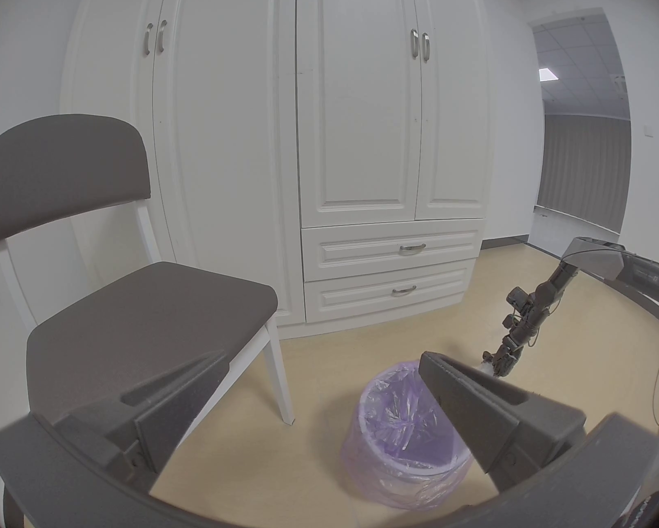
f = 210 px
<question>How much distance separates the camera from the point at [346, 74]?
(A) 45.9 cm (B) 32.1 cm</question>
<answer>(A) 45.9 cm</answer>
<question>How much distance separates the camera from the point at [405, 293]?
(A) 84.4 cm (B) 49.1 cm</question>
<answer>(A) 84.4 cm</answer>
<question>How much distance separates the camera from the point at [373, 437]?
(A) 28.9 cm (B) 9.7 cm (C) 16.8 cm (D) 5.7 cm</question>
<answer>(A) 28.9 cm</answer>
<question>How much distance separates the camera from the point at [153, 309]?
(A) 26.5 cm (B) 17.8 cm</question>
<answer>(A) 26.5 cm</answer>
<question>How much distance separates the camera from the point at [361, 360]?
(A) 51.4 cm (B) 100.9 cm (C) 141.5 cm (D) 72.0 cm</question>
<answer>(D) 72.0 cm</answer>
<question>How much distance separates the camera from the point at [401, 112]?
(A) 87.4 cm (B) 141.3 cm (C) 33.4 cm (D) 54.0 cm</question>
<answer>(D) 54.0 cm</answer>
